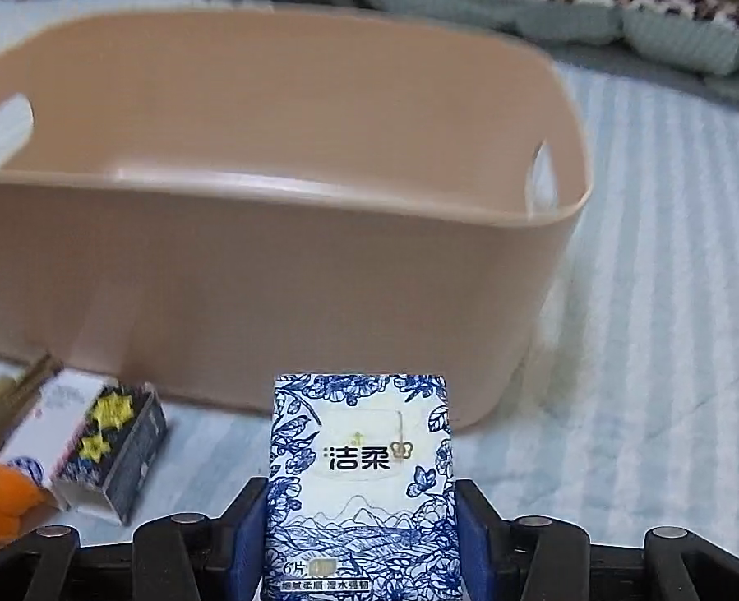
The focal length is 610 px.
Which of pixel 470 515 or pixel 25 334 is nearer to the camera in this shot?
pixel 470 515

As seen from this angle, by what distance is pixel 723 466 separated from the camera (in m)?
0.238

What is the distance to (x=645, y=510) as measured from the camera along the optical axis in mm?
224

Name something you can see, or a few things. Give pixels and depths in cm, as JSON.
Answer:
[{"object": "tub", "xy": [237, 279], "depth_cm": 19.3}, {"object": "blue-and-white tissue pack", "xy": [360, 492], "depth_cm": 12.4}, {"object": "tan clip", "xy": [6, 402], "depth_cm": 23.0}, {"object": "dark star-printed box", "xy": [117, 443], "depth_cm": 20.9}, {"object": "white box", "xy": [56, 427], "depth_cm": 22.2}]

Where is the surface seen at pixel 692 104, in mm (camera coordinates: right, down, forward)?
(331, -208, 549)

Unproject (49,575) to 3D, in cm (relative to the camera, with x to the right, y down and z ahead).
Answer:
(-4.5, 3.8, 7.1)

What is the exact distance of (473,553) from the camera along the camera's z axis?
102 millimetres

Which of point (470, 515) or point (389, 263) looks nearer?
point (470, 515)

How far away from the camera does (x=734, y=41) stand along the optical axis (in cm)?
53.4

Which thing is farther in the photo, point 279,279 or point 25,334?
point 25,334

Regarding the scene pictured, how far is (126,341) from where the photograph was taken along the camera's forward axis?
0.227 metres

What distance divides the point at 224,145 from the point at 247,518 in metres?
0.313

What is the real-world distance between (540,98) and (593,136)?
198mm

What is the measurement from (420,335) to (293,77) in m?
0.212

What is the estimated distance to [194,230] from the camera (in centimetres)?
18.0

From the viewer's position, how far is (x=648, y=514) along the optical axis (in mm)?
222

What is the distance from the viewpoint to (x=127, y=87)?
35.8cm

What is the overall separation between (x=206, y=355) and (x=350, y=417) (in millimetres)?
106
